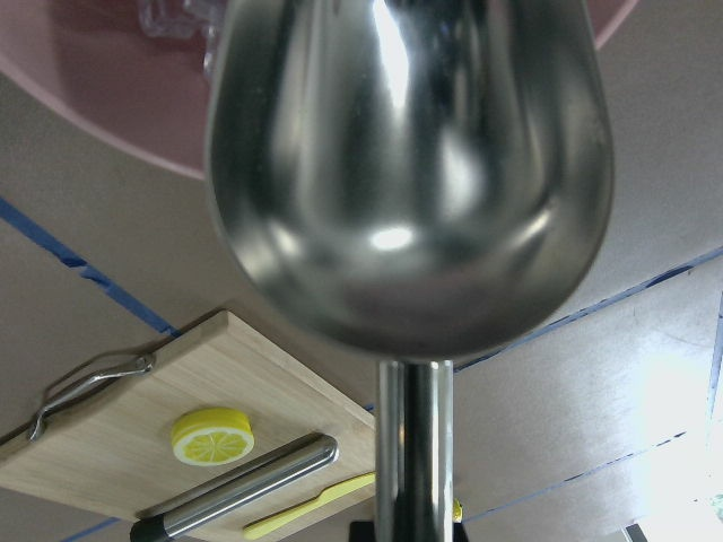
Operator: Tell me how far it is between the surface at (223, 408) and the surface at (355, 27).
Robot: ~34.6 centimeters
Operator: How far away does the surface at (462, 497) sit from the point where this was shot?
Robot: ~68.7 centimeters
Operator: How far away from the viewer does the surface at (223, 408) sit?
Robot: ~38.9 centimeters
Operator: dist the surface at (293, 93) to the surface at (451, 264)?
Robot: ~4.4 centimeters
Operator: 5 centimeters: is the surface at (469, 19) farther than that from the camera?
Robot: Yes
